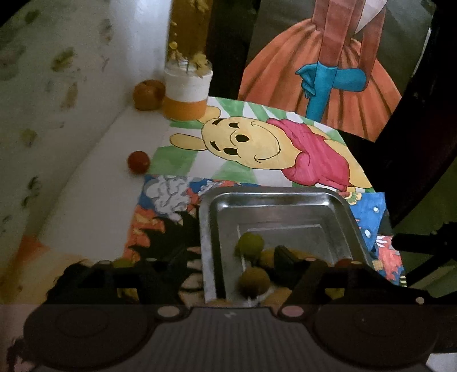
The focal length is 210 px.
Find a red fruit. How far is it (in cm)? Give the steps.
Position in the image: (138, 162)
Endpoints: (138, 150), (138, 174)
Size in pixels = 174 - 150 = 24 px
True size ≈ 3.1 cm
Depth = focal length * true size / size in pixels = 210 * 3.1 / 24 = 27.1 cm
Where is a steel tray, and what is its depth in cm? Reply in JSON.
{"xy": [311, 220], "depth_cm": 26.4}
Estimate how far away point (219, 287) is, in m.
0.19
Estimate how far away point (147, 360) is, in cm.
3.7
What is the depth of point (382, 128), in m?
0.67
